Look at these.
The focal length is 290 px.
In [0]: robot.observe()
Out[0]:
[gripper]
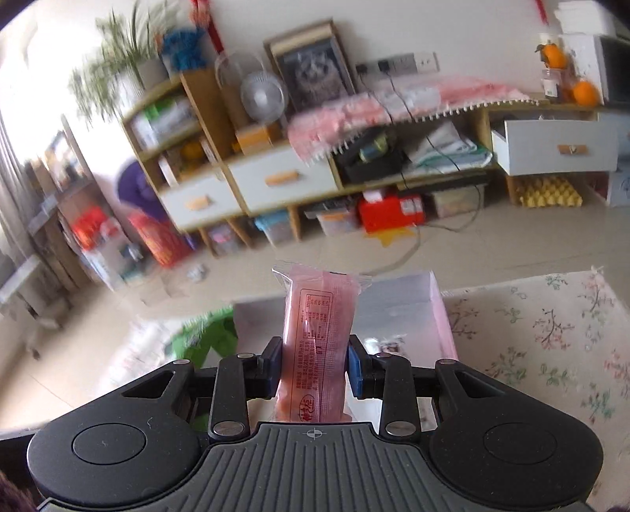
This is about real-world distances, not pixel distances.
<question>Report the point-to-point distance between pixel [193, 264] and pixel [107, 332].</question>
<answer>about 59.0 cm</answer>
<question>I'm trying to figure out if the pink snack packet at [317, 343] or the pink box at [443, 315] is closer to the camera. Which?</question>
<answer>the pink snack packet</answer>
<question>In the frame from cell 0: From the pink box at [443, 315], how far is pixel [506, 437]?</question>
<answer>about 22.6 cm</answer>
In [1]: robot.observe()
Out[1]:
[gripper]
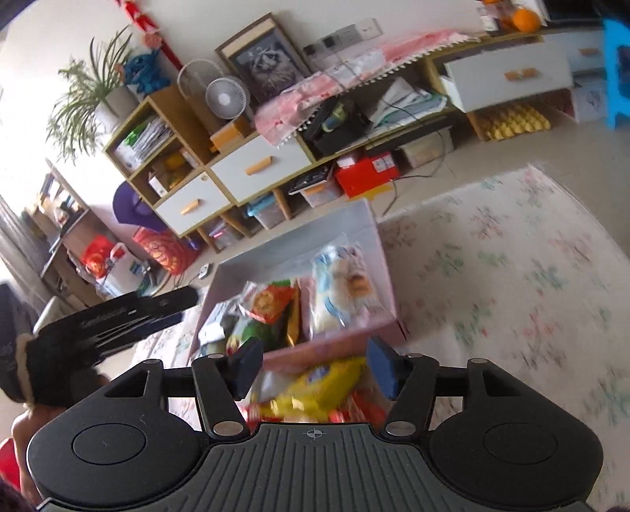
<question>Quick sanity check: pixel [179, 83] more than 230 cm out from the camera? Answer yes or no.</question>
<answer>no</answer>
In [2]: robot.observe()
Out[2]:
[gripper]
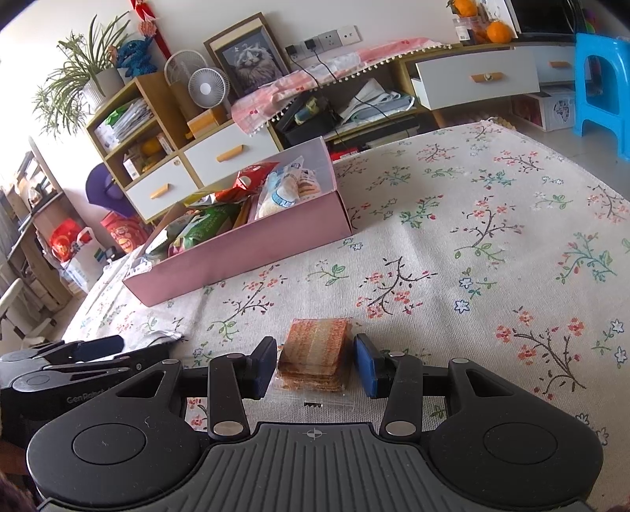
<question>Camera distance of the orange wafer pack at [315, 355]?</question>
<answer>about 13.1 cm</answer>
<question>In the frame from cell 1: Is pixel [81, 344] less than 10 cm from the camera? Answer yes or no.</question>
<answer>no</answer>
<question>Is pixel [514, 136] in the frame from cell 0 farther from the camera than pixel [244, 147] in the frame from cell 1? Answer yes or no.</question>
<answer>no</answer>
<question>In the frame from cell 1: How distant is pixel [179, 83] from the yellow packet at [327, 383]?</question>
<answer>about 131.5 cm</answer>
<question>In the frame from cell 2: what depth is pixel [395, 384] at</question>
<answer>about 7.6 cm</answer>
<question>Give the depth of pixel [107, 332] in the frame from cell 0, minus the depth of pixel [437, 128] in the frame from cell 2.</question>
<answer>17.7 cm</answer>
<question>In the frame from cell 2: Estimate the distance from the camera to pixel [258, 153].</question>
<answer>about 105.0 cm</answer>
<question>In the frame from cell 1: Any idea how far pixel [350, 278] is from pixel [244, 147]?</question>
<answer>about 89.6 cm</answer>
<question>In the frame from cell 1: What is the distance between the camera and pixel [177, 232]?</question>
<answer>about 130.7 cm</answer>
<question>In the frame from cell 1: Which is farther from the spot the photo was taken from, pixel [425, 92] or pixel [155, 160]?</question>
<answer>pixel [155, 160]</answer>
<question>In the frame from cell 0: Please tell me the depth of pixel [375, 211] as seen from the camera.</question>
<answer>about 101.1 cm</answer>
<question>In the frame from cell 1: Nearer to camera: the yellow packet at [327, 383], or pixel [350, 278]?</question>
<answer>the yellow packet at [327, 383]</answer>
